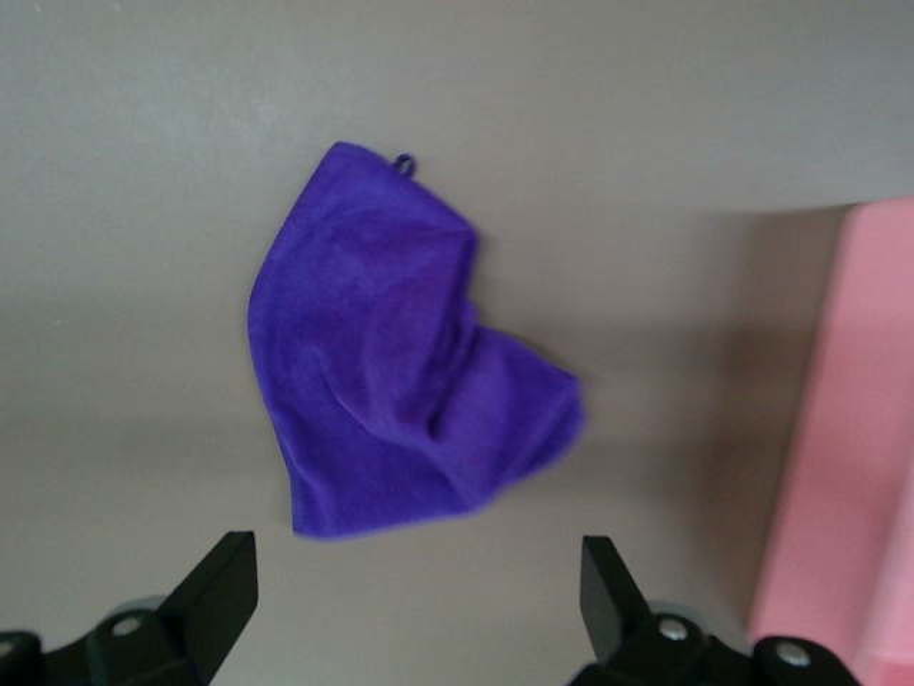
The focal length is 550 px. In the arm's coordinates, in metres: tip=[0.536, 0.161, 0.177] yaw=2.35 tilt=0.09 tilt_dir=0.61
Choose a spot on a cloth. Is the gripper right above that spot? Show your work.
Cloth: pixel (407, 408)
Going straight down, the gripper lands at: (440, 410)
Error right in the image ≈ -0.016 m
Error up in the image ≈ 0.006 m
Image right, in the arm's axes = (cos(yaw), sin(yaw)) = (cos(2.35), sin(2.35)) = (-0.703, 0.711)
Image up, in the arm's axes = (-sin(yaw), cos(yaw)) = (-0.711, -0.703)
Move = error right × image right + error up × image up = -0.016 × (-0.703, 0.711) + 0.006 × (-0.711, -0.703) = (0.007, -0.016) m
Goal = tip + move = (0.536, 0.161) + (0.007, -0.016) = (0.543, 0.145) m
Distance to move = √(0.007² + (-0.016)²) = 0.017 m
Lined up (within 0.02 m)? 0.017 < 0.02, so yes
